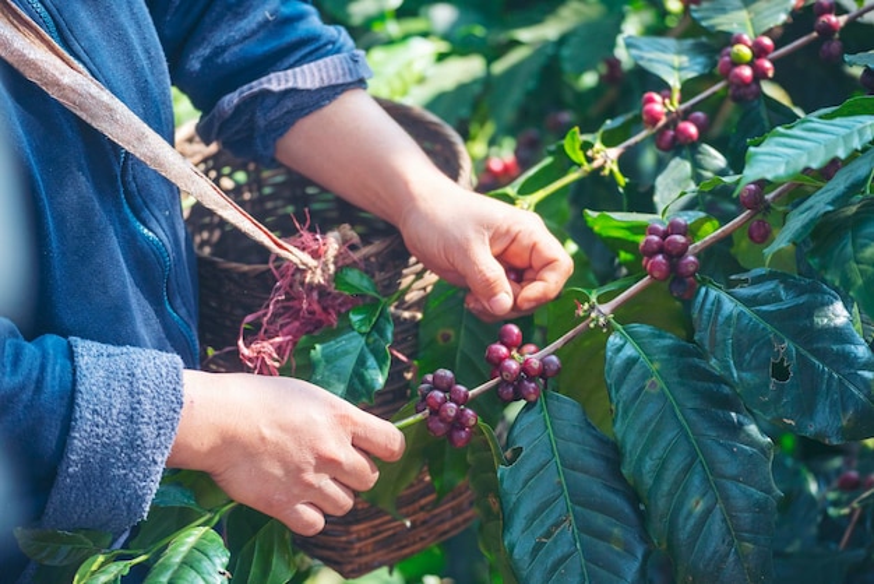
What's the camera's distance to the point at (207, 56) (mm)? About 1029 mm
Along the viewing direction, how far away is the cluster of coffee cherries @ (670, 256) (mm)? About 919 mm
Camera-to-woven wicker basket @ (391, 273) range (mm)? About 1028 mm
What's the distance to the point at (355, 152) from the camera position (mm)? About 1038 mm
